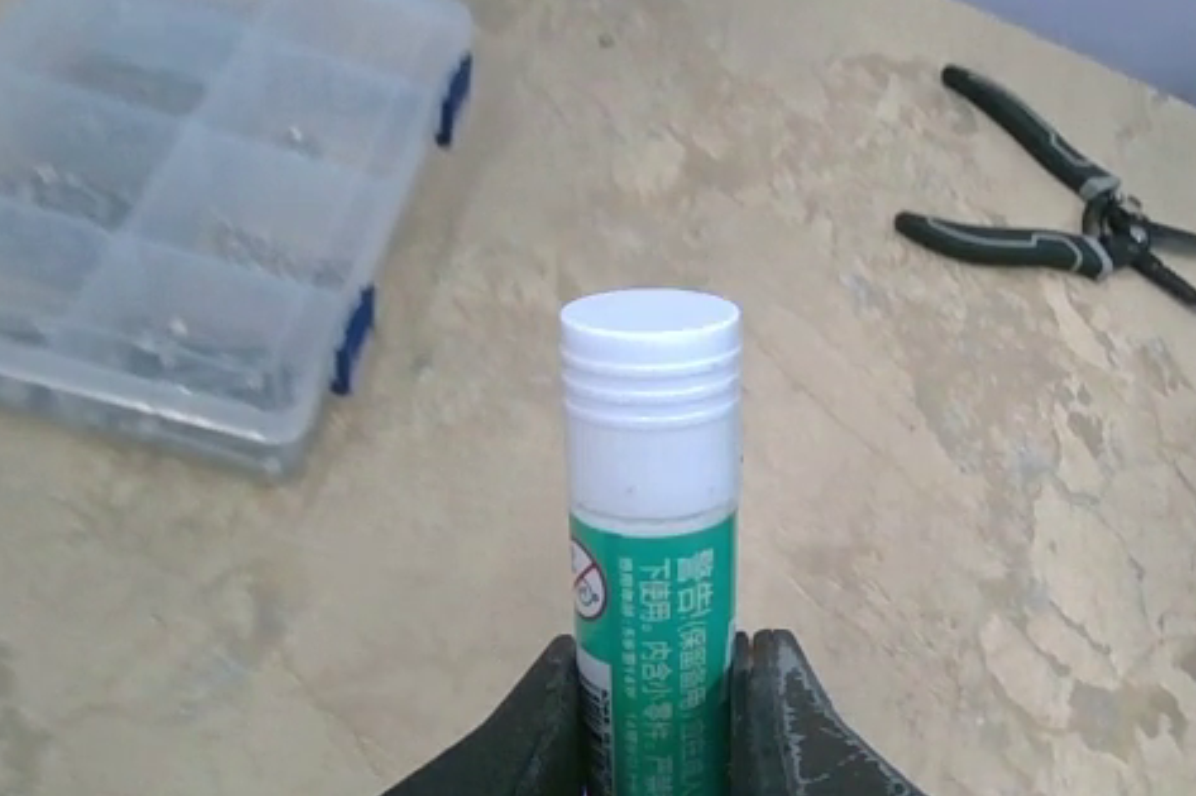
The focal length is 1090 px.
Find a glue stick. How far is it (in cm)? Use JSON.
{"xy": [646, 337], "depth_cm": 11.0}
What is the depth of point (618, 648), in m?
0.12
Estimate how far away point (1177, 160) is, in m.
0.59
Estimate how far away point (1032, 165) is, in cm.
54.3
